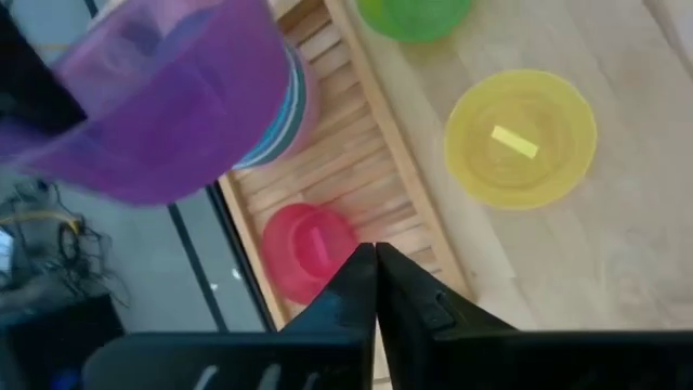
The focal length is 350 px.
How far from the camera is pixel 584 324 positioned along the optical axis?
1.071 ft

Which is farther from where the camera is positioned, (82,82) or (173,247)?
(173,247)

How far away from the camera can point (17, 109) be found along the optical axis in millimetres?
135

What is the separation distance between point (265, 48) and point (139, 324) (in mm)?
2359

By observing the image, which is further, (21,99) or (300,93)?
(300,93)

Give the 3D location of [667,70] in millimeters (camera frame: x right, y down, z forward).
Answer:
(259, -104, 282)

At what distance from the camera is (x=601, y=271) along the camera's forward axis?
31.6cm

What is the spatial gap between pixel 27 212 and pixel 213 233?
1.68 m

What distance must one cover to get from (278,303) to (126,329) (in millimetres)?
2121

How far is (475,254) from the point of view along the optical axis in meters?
0.36

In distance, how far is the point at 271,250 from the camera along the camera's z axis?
0.45 metres

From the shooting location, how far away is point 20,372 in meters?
1.64

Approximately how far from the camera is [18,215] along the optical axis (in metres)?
2.37

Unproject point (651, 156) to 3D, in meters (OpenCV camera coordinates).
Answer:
(0.255, -0.035, 0.292)

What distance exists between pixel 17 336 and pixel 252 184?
6.703 ft

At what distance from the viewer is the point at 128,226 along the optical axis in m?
1.95

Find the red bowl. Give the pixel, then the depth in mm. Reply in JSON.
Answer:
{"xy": [305, 249], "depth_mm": 447}

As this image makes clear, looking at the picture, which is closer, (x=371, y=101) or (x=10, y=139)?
(x=10, y=139)
